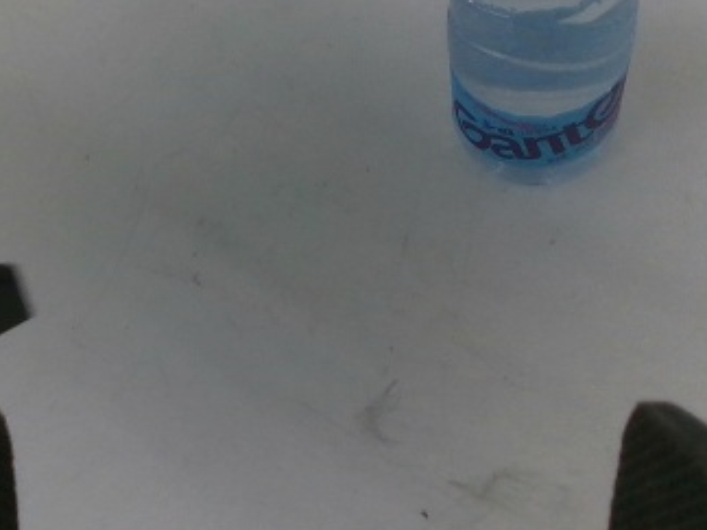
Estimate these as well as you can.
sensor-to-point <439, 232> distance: 0.407 m.
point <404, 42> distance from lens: 0.442 m.
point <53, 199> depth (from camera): 0.434 m.
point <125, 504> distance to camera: 0.381 m.
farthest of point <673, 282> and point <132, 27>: Point <132, 27>.
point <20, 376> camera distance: 0.405 m.
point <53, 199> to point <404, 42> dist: 0.173 m.
